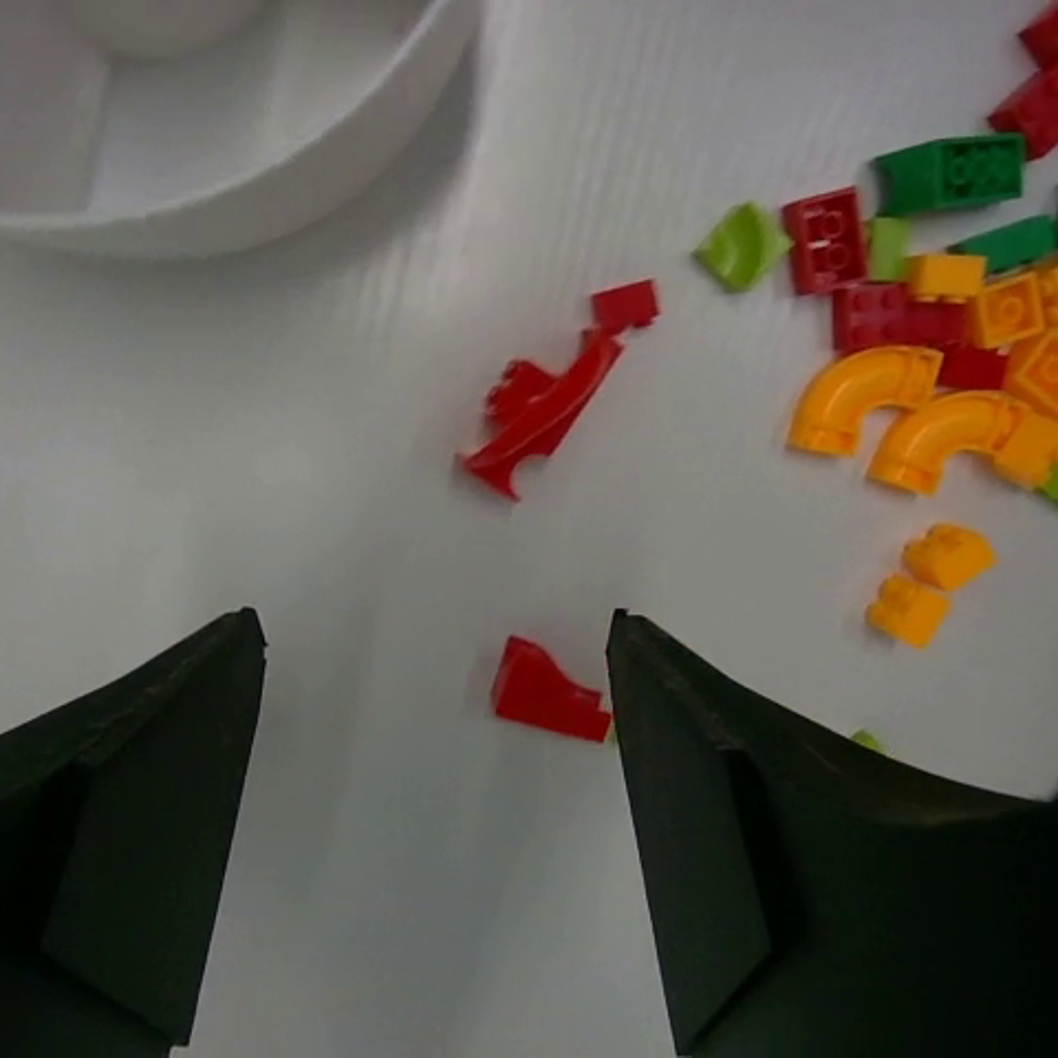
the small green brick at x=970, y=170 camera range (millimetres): 211
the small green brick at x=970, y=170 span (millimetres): 34
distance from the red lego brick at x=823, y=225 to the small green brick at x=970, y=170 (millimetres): 36
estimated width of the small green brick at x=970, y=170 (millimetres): 18
